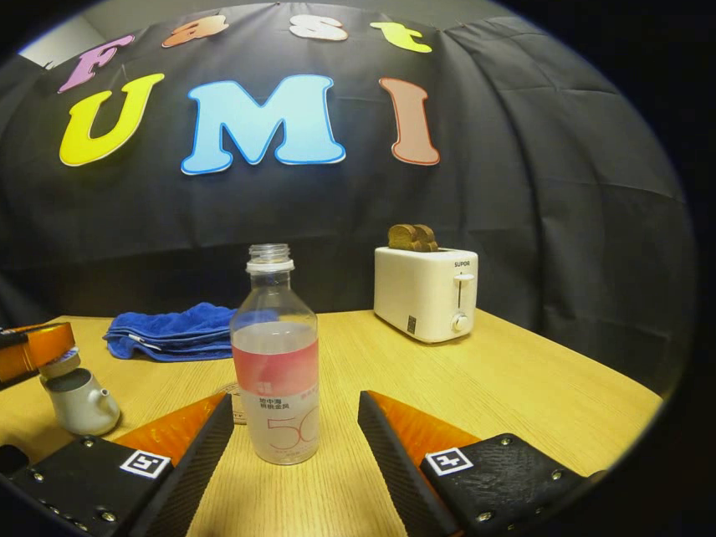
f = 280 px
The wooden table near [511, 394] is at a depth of 25.2 cm.
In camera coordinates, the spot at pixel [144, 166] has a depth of 42.5 cm.
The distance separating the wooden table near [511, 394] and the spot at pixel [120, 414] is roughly 45.3 cm.
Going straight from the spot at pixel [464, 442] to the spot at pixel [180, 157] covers 66.6 cm.
